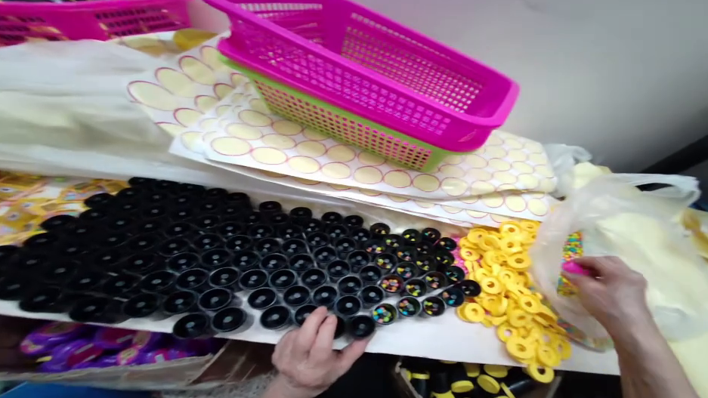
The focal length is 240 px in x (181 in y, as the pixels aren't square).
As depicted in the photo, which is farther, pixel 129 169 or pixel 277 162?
pixel 129 169

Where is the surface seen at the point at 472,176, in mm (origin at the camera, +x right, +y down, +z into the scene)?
(184, -46, 361)

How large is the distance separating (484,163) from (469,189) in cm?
9.7

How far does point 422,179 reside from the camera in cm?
35.4

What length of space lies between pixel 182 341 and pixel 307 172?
15.82 inches

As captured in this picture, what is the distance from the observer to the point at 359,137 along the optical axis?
350 mm

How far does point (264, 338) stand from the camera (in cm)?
26.8

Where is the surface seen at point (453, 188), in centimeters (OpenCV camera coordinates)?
(14.9, -2.2, 34.7)

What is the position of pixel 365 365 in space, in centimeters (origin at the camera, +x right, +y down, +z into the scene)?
(1.5, 34.5, 33.5)

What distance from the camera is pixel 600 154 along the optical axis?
662mm

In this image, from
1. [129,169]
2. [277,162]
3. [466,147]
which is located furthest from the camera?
[129,169]

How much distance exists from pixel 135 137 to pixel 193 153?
123 millimetres

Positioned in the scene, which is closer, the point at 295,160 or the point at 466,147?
the point at 466,147

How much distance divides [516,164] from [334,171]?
0.317 metres

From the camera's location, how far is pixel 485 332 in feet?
0.885

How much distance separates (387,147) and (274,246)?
231mm

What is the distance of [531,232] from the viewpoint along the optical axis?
13.08 inches

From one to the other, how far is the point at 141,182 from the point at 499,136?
591 millimetres

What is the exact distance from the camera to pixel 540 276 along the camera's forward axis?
0.277 meters

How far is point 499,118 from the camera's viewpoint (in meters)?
0.257

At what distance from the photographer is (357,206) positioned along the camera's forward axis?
362mm

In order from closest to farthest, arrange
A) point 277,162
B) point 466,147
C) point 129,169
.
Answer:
point 466,147, point 277,162, point 129,169

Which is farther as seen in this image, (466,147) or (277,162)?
(277,162)
